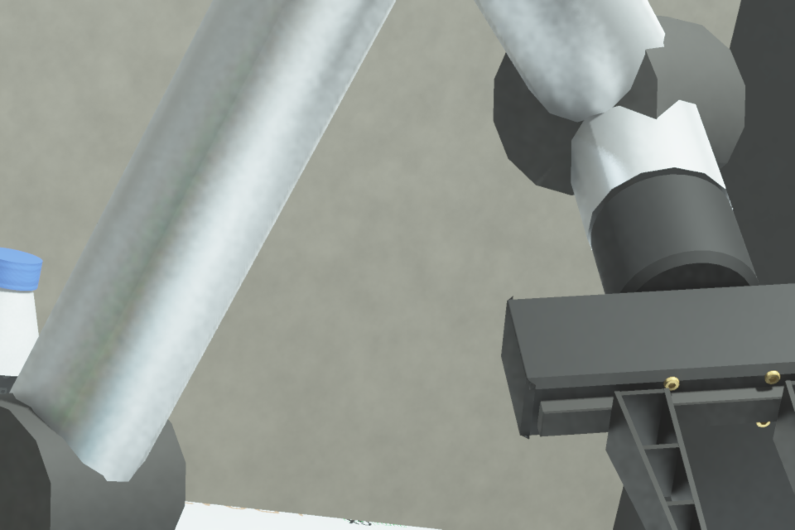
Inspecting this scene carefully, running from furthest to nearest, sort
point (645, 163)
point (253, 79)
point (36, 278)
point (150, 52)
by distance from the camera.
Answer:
point (150, 52)
point (36, 278)
point (645, 163)
point (253, 79)

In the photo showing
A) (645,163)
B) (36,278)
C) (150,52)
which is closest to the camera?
(645,163)

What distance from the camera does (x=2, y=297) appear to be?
1.173 m

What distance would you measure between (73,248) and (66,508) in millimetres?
2745

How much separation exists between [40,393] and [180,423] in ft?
9.338

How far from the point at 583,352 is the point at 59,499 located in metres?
0.184

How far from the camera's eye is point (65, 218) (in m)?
3.563

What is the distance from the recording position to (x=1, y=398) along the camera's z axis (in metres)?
0.870

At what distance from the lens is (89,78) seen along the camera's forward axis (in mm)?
3527

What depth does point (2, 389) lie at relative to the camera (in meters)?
1.176

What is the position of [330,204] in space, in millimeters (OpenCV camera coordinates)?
(-98, -89, 3700)

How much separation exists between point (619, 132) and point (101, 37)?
2.676m

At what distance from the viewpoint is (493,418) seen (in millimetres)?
3879

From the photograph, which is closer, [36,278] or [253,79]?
[253,79]

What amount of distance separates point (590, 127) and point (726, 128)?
0.068 meters

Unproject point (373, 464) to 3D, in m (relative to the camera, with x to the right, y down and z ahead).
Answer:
(-0.036, 0.303, 3.826)

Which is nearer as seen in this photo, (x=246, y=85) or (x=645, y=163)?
(x=246, y=85)

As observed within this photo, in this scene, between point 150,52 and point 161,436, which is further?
point 150,52

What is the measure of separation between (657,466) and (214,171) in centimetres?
17.3

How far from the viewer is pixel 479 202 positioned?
3.785 m

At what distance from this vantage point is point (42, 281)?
11.722 ft

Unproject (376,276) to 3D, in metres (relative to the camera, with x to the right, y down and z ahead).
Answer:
(-0.031, 0.017, 3.753)

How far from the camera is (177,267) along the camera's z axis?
84.0cm
